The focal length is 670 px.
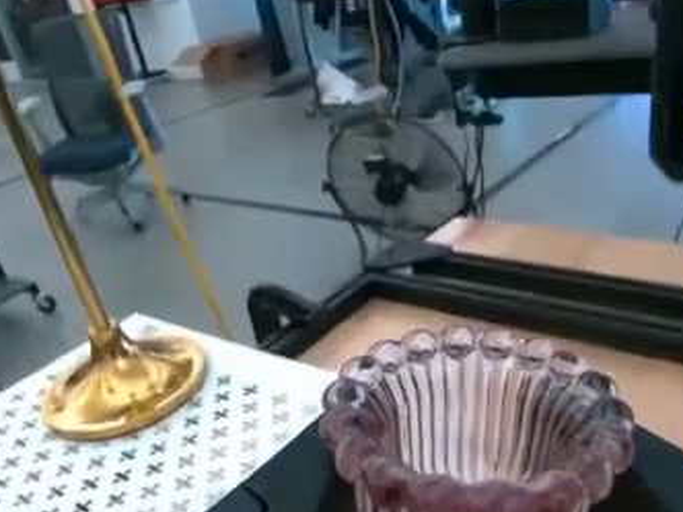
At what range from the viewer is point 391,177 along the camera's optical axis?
7.923 ft

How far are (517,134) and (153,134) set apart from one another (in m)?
1.938

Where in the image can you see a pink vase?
[472,484]

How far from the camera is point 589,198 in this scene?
2793 mm

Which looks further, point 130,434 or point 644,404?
point 644,404

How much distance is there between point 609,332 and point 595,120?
357.3 centimetres

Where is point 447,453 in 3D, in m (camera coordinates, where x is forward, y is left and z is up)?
(0.104, -0.017, -0.032)

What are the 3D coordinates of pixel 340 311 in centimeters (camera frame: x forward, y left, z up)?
(56.7, 0.0, -4.8)

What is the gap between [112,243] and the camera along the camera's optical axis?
10.850 feet

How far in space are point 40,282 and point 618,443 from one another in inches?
122.49

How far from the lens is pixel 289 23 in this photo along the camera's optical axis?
17.899 feet

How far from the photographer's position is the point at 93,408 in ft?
0.840

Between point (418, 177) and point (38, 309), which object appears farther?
point (38, 309)

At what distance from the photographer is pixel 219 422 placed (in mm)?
244

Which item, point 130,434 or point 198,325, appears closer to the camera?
point 130,434

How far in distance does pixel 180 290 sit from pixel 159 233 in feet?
2.356

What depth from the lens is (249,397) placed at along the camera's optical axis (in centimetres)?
25.4

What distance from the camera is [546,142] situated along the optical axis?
3.467 metres
